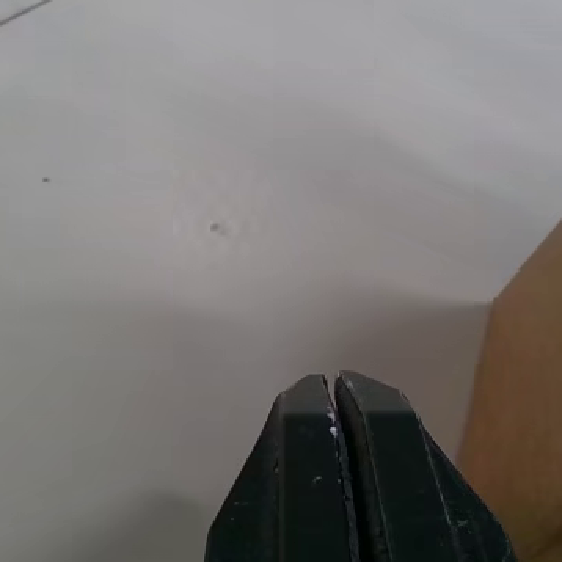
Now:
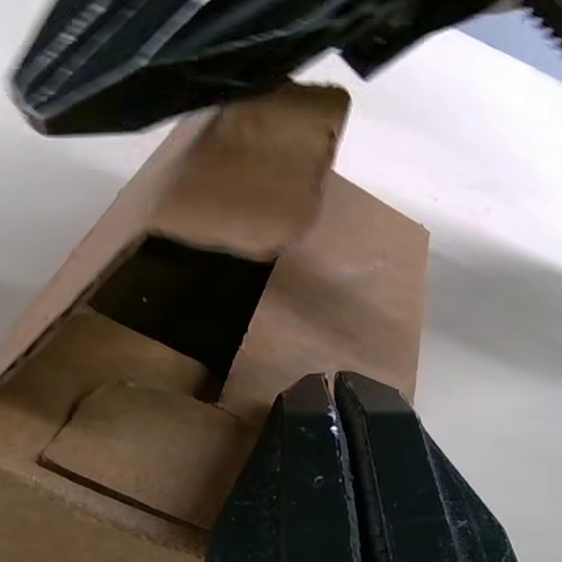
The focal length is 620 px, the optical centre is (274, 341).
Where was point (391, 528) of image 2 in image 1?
on the gripper
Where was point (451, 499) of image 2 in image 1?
on the gripper
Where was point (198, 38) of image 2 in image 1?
moved
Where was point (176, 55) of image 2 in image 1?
moved
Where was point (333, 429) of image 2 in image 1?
on the gripper
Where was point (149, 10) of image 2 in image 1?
moved
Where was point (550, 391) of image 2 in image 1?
out of view
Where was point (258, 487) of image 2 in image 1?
on the gripper
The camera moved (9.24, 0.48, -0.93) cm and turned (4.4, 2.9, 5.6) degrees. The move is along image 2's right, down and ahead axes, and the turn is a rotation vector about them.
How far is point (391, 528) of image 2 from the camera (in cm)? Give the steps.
Match in image 1: it moves with the camera, so can't triangulate
Depth ≈ 6.1 cm
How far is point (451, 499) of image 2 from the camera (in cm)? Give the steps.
Match in image 1: it moves with the camera, so can't triangulate
Depth ≈ 6.5 cm
